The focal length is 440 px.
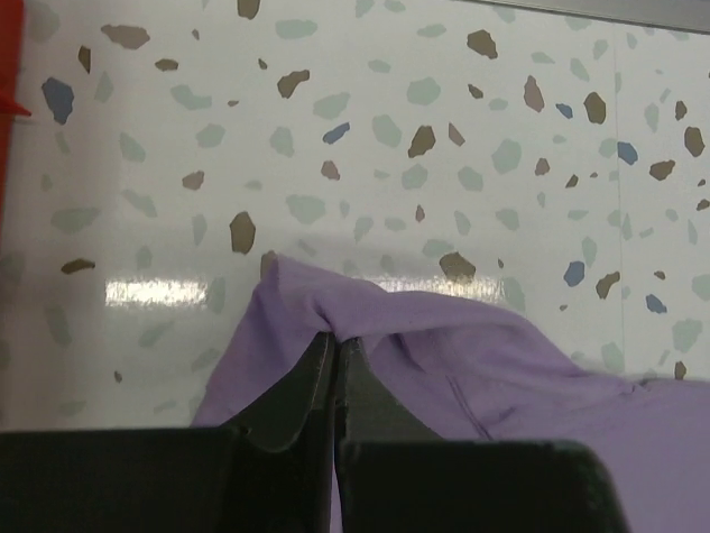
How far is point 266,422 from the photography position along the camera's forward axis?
0.076 metres

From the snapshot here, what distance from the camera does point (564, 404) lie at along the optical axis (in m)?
0.218

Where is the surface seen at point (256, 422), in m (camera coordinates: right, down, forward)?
(-0.017, 0.027, 0.075)

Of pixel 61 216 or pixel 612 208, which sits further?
pixel 612 208

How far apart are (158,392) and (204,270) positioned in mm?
60

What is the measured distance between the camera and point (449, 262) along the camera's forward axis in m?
0.231

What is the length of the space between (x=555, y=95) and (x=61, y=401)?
0.298m

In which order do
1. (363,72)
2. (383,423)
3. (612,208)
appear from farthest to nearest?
(612,208) > (363,72) > (383,423)

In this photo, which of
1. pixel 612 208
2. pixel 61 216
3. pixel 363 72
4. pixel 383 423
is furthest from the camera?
pixel 612 208

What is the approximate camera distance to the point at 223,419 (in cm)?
20.4

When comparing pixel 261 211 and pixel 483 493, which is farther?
pixel 261 211

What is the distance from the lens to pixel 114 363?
20.0cm

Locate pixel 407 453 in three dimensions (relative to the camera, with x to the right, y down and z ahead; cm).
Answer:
(0.4, 1.4, 3.2)

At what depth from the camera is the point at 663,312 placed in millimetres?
253

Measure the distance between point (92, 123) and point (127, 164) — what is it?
0.95 inches

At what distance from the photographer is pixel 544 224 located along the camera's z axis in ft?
0.795

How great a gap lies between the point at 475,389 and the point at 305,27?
0.201m

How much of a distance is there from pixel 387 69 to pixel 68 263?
0.183 metres

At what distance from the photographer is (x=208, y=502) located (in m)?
0.031

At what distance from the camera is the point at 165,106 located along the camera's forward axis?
0.211 m

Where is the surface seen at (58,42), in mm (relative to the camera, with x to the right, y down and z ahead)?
(-138, -104, 205)

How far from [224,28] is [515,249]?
7.45 inches

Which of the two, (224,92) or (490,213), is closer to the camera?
(224,92)
